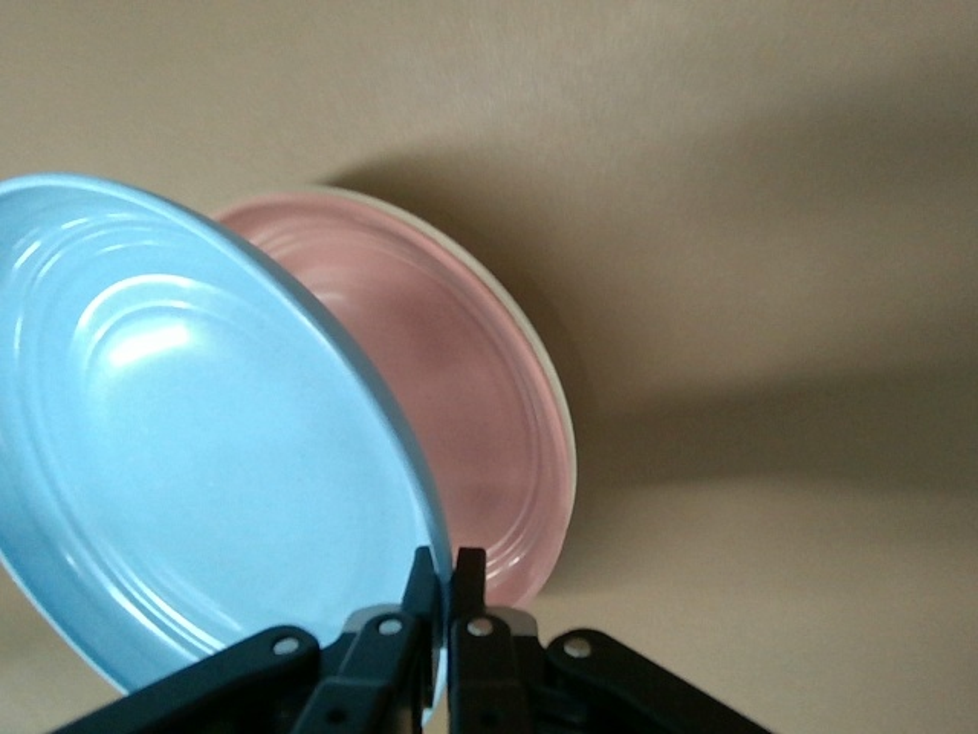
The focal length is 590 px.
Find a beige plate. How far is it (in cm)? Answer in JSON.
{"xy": [553, 401], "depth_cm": 21.1}
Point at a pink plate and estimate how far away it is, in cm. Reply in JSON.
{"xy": [460, 398], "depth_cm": 21.9}
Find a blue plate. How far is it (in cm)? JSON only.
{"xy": [200, 444], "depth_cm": 17.5}
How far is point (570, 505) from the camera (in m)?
0.215
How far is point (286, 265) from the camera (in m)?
0.223
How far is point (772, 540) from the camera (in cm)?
21.7
